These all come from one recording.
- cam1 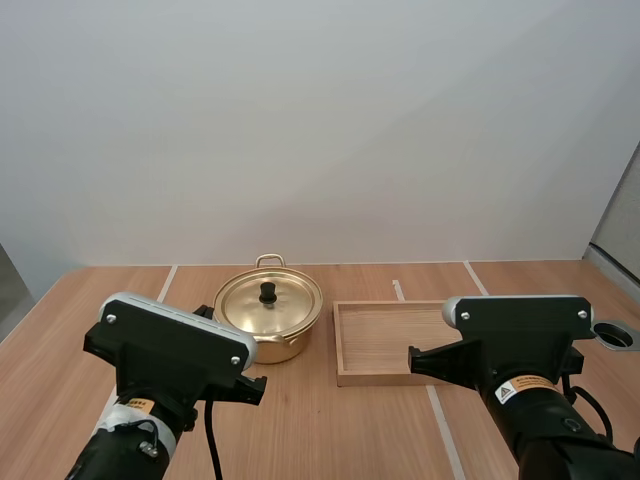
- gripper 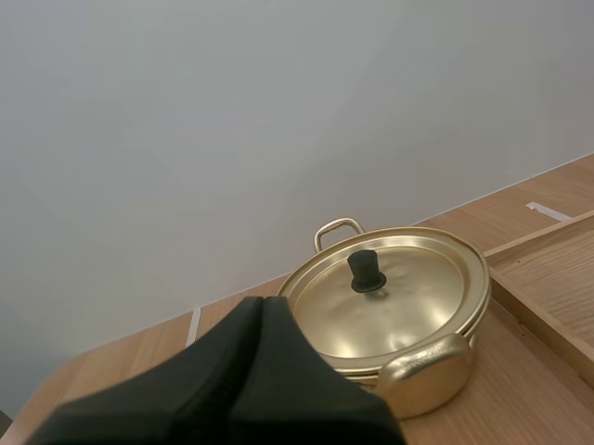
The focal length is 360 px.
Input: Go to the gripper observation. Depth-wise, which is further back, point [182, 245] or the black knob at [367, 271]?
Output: Point [182, 245] lies farther out.
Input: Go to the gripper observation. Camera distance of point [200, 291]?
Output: Roughly 49.5 cm.
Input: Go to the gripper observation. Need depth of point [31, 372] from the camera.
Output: Depth: 50.7 cm.
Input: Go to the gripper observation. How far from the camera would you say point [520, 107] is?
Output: It's 45.6 cm away.
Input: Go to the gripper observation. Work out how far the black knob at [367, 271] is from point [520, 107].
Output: Estimated: 34.8 cm.
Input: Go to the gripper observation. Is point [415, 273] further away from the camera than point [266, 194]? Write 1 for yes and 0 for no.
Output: 0
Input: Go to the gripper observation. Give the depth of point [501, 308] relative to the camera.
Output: It's about 31.1 cm away.
